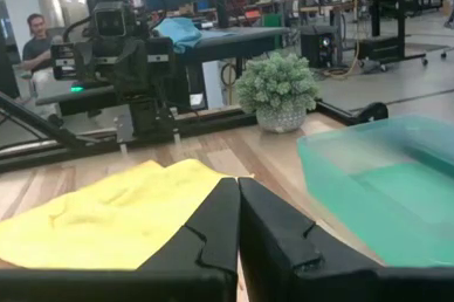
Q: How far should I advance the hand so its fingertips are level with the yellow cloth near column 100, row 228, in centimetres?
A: 28.6 centimetres
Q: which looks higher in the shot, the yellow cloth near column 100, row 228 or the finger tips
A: The finger tips
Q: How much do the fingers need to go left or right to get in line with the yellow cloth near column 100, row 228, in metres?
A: 0.131 metres to the left
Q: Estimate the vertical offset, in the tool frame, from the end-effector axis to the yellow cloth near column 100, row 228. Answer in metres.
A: 0.220 metres down
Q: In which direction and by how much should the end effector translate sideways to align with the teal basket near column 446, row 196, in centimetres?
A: 27.2 centimetres to the right
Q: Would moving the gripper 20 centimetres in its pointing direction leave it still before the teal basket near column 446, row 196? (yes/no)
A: Yes
